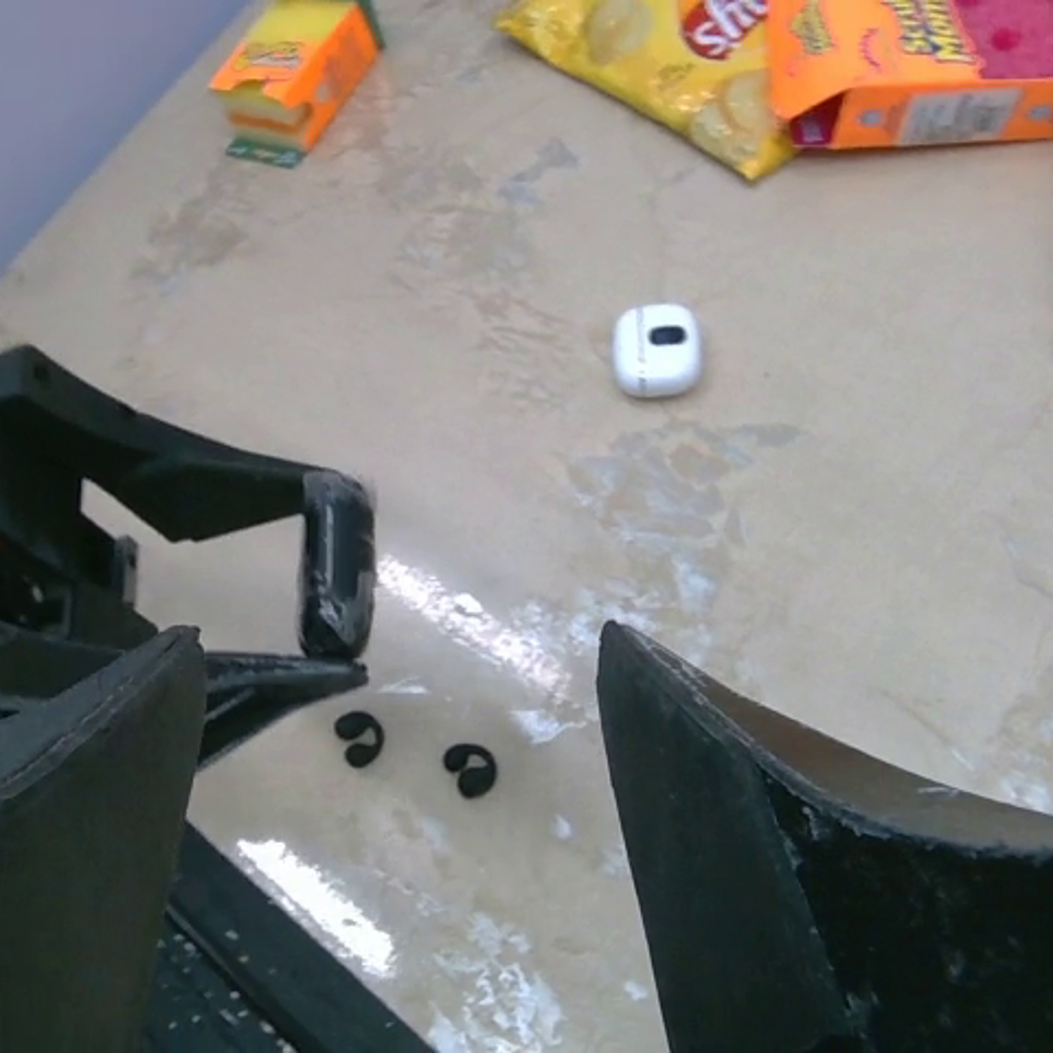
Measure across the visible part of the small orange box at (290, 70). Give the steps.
Physical span: about 8.3 cm
Edge pixels: (245, 38), (339, 106)
Span in pixels = sqrt((339 - 245)^2 + (106 - 38)^2) = 116 px
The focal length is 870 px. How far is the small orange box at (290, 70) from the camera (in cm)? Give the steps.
Distance from the camera = focal length * physical span / span in pixels = 870 * 8.3 / 116 = 62.3 cm
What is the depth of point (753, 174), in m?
0.495
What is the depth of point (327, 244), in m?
0.580
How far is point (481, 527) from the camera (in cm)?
46.1
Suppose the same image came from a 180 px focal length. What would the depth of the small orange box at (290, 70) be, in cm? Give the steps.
Distance from the camera = focal length * physical span / span in pixels = 180 * 8.3 / 116 = 12.9 cm
